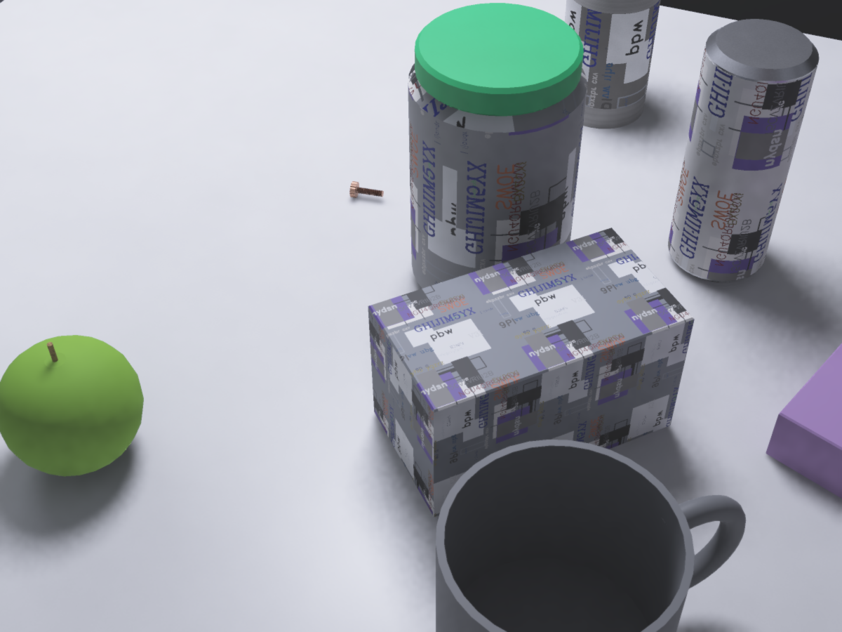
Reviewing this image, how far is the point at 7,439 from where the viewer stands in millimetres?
495

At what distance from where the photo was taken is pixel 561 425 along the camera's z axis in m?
0.500

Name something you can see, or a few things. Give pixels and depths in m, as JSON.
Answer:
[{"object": "jar", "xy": [492, 137], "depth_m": 0.509}, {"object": "mug", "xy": [572, 543], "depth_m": 0.474}]

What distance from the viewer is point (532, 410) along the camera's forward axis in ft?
1.583

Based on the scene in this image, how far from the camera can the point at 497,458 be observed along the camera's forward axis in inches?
16.80

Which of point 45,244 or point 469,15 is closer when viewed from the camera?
point 469,15

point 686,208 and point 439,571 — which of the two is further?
point 686,208

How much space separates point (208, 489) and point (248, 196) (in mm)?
215

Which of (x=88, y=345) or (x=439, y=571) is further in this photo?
(x=88, y=345)

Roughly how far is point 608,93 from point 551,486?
0.329 m

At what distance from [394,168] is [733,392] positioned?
251 millimetres

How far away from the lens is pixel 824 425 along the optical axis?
19.75 inches

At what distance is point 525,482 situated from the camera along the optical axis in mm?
445

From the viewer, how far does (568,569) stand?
480mm

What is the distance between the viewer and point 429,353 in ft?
1.561

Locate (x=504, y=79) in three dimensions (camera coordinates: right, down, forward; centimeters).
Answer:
(3.7, -10.5, 50.1)

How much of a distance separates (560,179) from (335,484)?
0.180m

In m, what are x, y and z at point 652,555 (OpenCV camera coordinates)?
(0.090, 0.093, 0.438)
